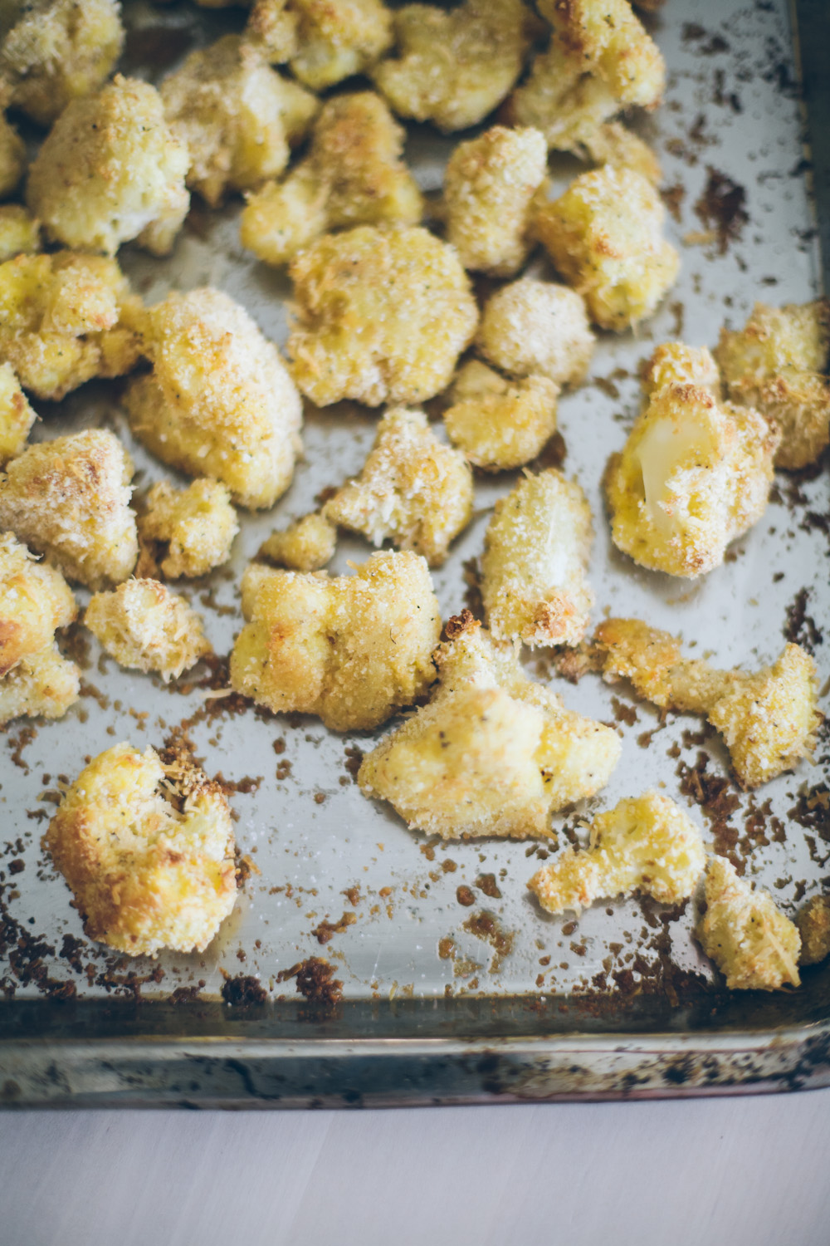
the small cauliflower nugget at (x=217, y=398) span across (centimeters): 4
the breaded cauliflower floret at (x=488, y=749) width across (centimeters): 6
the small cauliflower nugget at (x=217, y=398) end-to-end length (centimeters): 6
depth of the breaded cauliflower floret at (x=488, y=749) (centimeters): 28
